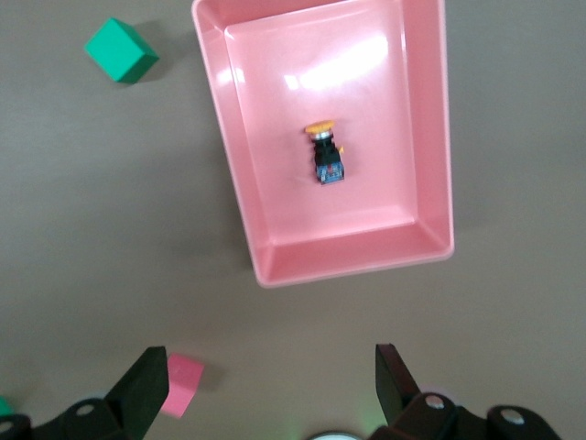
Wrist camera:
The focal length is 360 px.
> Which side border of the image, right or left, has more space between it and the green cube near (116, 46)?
Right.
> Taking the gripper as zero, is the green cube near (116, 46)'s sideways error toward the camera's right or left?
Left.
